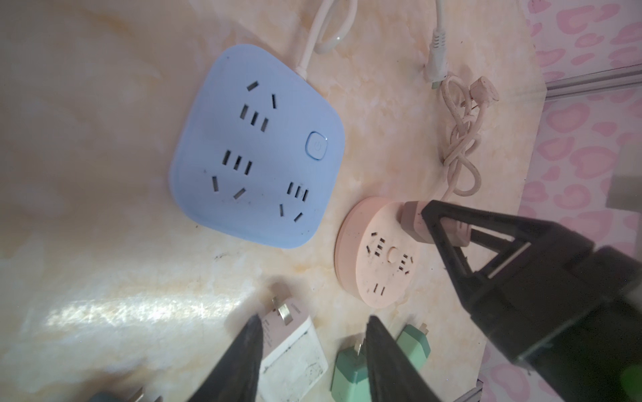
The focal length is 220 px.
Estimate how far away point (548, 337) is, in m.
0.092
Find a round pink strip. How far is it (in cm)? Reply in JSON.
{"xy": [375, 264], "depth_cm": 20.5}
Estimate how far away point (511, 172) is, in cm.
47.6
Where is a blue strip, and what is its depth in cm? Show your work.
Pixel: (257, 149)
Edge pixels: (231, 235), (290, 68)
Size in the image = sqrt((290 - 231)^2 + (235 - 68)^2) = 177 px
Real size: about 9.7 cm
Distance from the camera = focal length * real size / size in the image = 220 * 9.7 / 177 = 12.1 cm
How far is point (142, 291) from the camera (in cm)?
13.0
